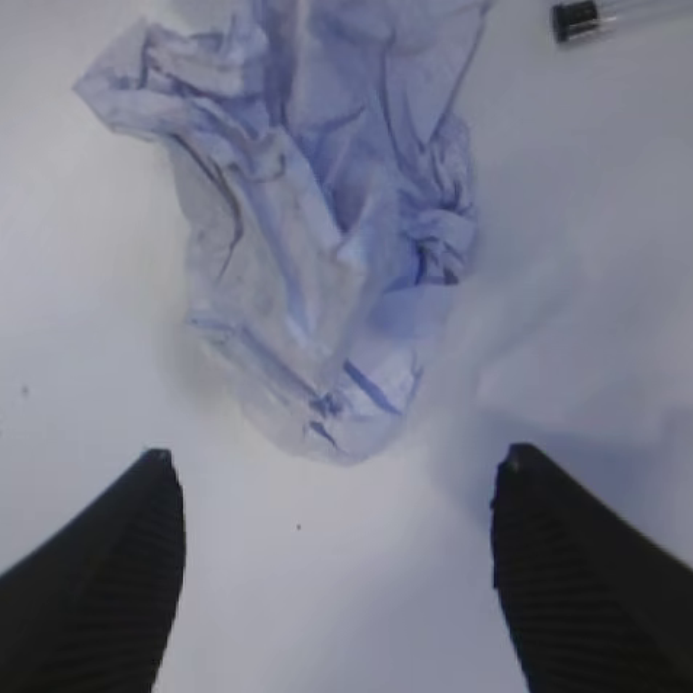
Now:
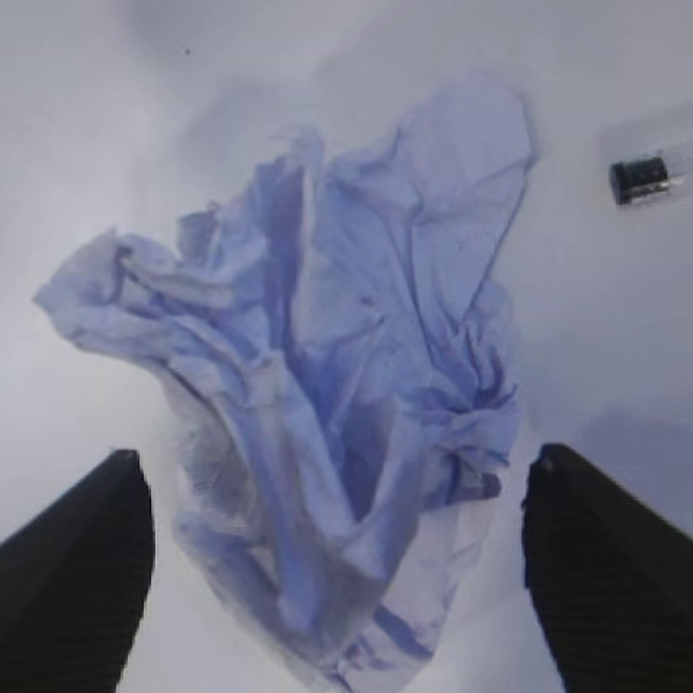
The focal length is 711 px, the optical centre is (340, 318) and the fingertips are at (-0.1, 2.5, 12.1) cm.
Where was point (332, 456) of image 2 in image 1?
[325, 199]
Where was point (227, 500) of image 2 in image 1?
[233, 288]
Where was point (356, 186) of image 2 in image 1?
[339, 19]
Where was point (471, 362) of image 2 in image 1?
[435, 178]
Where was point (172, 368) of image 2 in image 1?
[190, 145]
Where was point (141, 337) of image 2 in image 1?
[165, 115]
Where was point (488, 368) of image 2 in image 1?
[449, 184]
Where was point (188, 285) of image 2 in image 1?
[204, 66]
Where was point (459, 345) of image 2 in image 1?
[425, 163]
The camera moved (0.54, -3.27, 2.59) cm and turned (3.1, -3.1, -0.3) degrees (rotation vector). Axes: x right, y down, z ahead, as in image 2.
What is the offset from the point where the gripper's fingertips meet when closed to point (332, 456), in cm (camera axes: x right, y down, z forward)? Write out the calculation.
In image 1: (325, 199)
Lens distortion: small
Corrected for the turn = (325, 199) rotated by (-3.1, 3.1, 0.3) degrees = (364, 238)
Parallax in y = 238 - 456 = -218 px
Pixels from centre = 238 - 318 = -80 px
Depth = (focal length * move down - pixels from centre * move ahead) / parallax = (711 * (-3.27) - (-80) * 2.59) / (-218) = (-2324.97 - (-207.2)) / (-218) = -2117.77 / (-218) = 9.7 cm
Right of the camera = (x - centre x) * depth / focal length = (332 - 340) * 9.7 / 711 = -0.1 cm
Down from the camera = (y - centre y) * depth / focal length = (456 - 318) * 9.7 / 711 = 1.9 cm
Offset = (right, down, depth) - fingertips = (-0.1, 1.9, 9.7) - (-0.1, 2.5, 12.1) = (0.0, -0.6, -2.4) cm
Between the fingers? maybe
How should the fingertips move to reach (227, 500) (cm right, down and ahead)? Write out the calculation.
In image 1: (233, 288)
Lens distortion: small
Corrected for the turn = (233, 288) rotated by (-3.1, 3.1, 0.3) degrees = (272, 326)
Parallax in y = 326 - 500 = -174 px
Pixels from centre = 326 - 318 = 8 px
Depth = (focal length * move down - pixels from centre * move ahead) / parallax = (711 * (-3.27) - 8 * 2.59) / (-174) = (-2324.97 - 20.72) / (-174) = -2345.69 / (-174) = 13.5 cm
Right of the camera = (x - centre x) * depth / focal length = (227 - 340) * 13.5 / 711 = -2.1 cm
Down from the camera = (y - centre y) * depth / focal length = (500 - 318) * 13.5 / 711 = 3.5 cm
Offset = (right, down, depth) - fingertips = (-2.1, 3.5, 13.5) - (-0.1, 2.5, 12.1) = (-2.0, 1.0, 1.4) cm
Between the fingers? maybe
